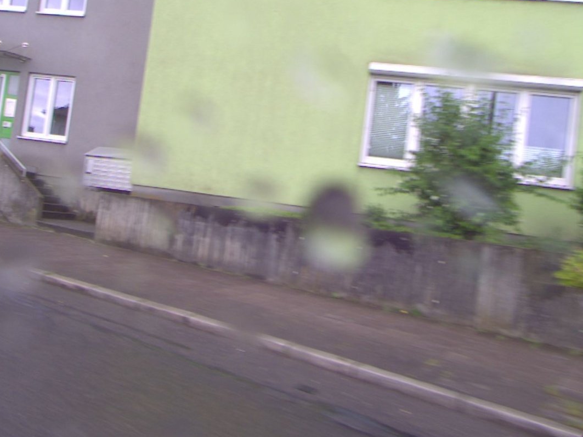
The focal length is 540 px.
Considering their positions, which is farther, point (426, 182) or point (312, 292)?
point (312, 292)

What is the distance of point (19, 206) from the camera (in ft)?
38.8

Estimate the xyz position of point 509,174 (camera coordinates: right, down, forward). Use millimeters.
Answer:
(3169, -615, 7889)

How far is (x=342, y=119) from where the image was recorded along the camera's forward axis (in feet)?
32.9

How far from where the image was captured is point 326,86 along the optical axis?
10.1 m

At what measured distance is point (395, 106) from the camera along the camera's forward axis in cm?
1016

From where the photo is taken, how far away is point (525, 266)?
699cm

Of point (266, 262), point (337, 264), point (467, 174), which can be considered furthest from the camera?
point (266, 262)

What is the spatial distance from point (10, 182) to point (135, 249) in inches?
157

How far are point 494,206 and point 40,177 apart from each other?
442 inches

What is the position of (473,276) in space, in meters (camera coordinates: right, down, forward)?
(2.43, 0.74, 7.31)

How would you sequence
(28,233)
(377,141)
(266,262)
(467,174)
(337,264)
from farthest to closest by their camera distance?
(28,233) → (377,141) → (266,262) → (337,264) → (467,174)

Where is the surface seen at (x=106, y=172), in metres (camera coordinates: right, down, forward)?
(-4.46, -1.07, 12.93)

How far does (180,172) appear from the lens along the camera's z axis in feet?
34.6

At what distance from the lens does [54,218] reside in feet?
41.9

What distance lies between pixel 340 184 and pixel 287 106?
1.77 m

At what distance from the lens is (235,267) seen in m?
9.19

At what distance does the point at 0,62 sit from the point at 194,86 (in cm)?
707

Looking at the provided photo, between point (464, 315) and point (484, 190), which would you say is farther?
point (484, 190)

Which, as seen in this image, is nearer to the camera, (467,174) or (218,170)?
(467,174)

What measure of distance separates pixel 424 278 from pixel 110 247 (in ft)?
19.8

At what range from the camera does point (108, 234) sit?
10.6 m

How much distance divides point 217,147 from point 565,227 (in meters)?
6.42
